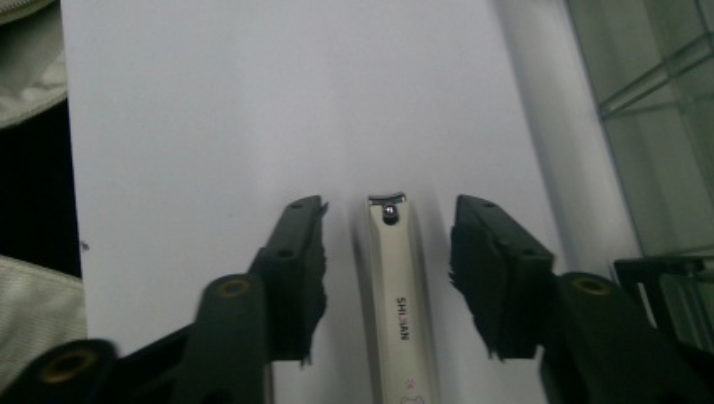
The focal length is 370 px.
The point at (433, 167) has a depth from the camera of 11.9 centimetres.
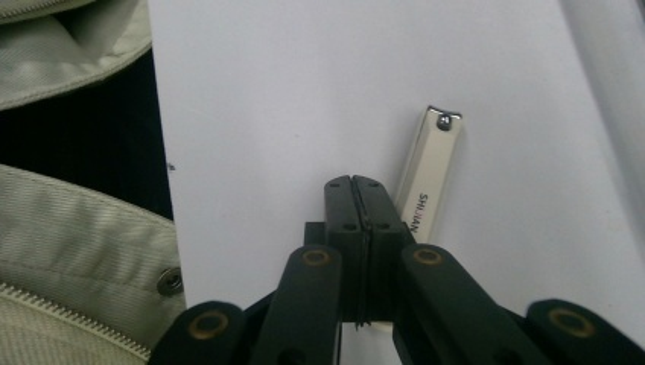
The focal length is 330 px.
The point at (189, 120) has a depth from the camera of 12.5 centimetres.
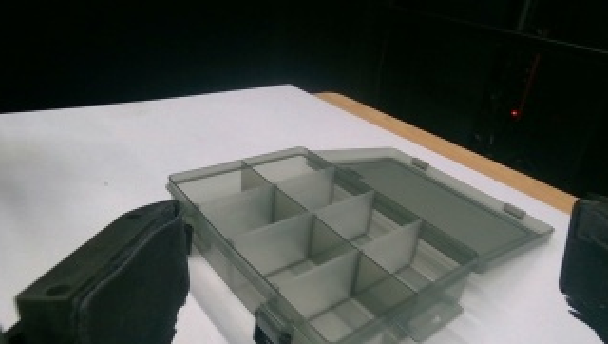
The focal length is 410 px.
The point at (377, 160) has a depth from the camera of 45.6 centimetres.
